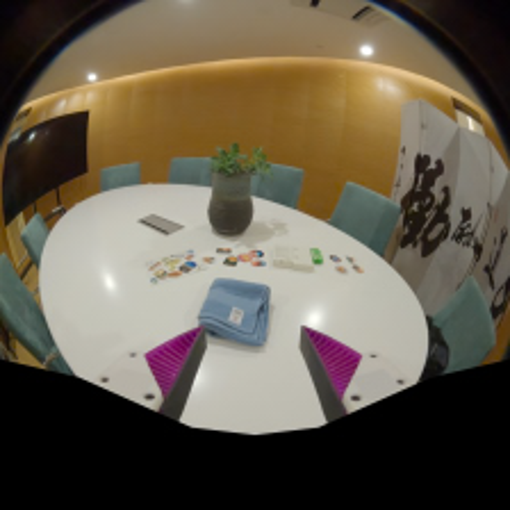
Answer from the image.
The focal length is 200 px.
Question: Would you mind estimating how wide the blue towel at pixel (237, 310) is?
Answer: The blue towel at pixel (237, 310) is approximately 0.168m in width.

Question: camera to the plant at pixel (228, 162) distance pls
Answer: By my estimate, the plant at pixel (228, 162) is 0.683m from the camera.

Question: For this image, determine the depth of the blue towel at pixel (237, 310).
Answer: In camera coordinates, the blue towel at pixel (237, 310) has a depth of 0.484m.

